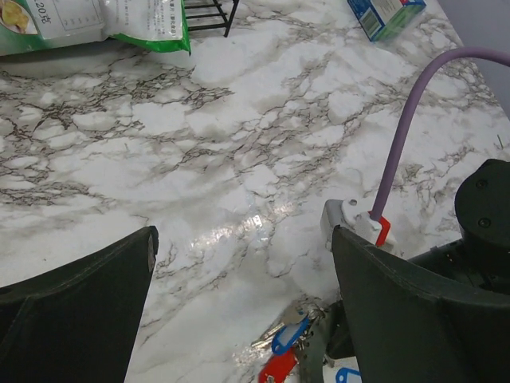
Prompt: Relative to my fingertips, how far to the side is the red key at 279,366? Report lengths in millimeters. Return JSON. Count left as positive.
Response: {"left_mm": -28}

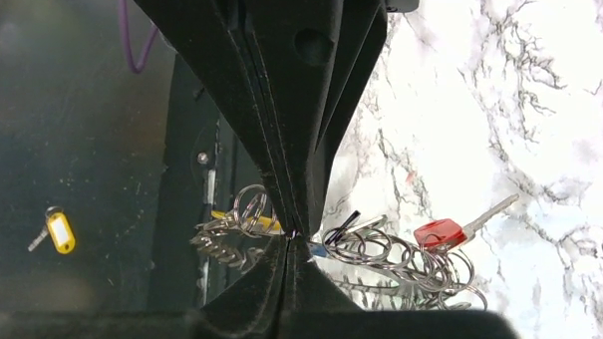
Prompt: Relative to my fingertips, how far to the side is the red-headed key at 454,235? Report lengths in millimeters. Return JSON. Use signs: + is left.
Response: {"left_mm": -76}

